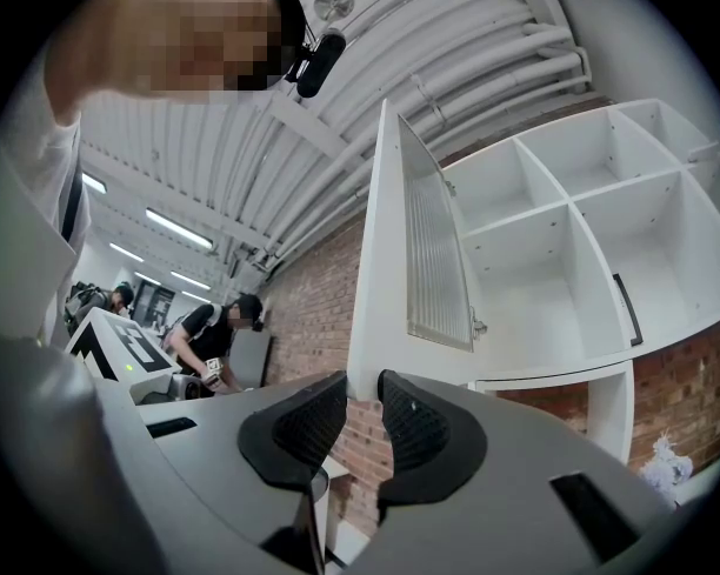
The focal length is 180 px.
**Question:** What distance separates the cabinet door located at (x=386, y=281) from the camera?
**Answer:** 14.0 centimetres

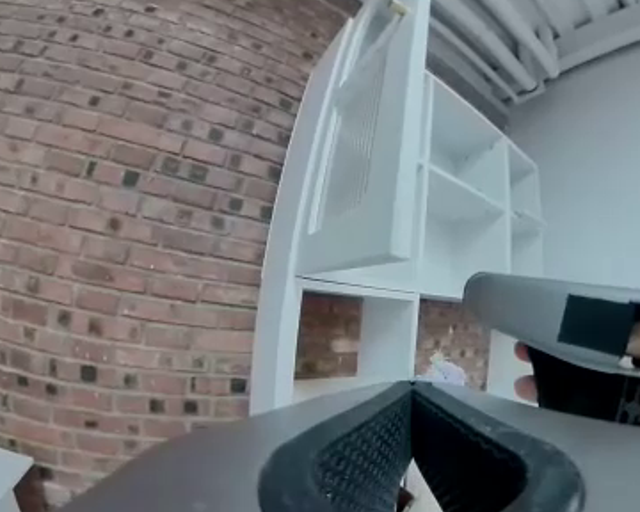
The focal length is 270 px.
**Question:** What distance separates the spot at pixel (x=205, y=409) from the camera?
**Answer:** 65.1 centimetres

